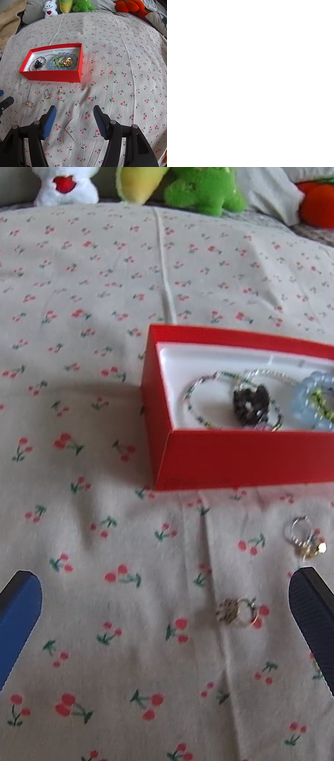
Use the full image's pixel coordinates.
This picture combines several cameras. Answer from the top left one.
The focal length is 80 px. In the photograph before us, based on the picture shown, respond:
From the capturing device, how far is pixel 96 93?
18.6 cm

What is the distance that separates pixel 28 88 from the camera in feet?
0.69

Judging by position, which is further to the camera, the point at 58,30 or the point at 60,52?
the point at 58,30

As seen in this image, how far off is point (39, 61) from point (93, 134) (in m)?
0.25

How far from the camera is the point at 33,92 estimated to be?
203 mm

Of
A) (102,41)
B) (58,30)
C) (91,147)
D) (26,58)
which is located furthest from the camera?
(58,30)

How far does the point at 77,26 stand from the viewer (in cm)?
30.5

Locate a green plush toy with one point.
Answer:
(82,5)

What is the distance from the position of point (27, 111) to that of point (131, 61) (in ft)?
1.17

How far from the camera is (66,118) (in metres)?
0.17

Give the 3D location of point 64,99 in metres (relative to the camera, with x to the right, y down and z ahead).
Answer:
(-0.048, 0.040, 0.191)

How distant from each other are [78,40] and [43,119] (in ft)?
0.90

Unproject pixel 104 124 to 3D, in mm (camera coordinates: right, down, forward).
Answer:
(23, 43, 73)

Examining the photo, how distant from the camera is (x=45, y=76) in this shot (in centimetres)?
19.4

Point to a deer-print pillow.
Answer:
(166, 24)

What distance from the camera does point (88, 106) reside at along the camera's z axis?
0.580 feet

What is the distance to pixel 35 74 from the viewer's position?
185mm

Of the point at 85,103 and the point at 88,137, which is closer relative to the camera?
the point at 88,137

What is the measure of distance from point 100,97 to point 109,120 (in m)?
0.10

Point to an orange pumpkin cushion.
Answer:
[127,5]

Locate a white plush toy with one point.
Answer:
(50, 9)
